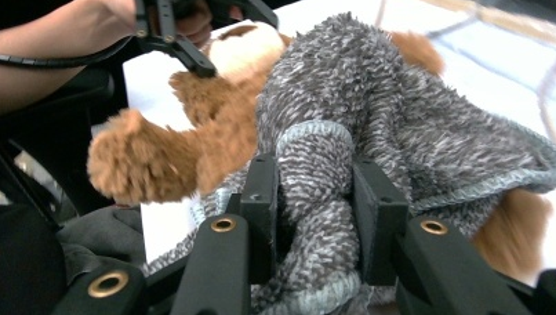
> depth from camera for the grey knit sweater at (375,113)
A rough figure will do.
121mm.
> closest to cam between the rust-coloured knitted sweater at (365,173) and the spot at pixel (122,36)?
I can't see the rust-coloured knitted sweater here.
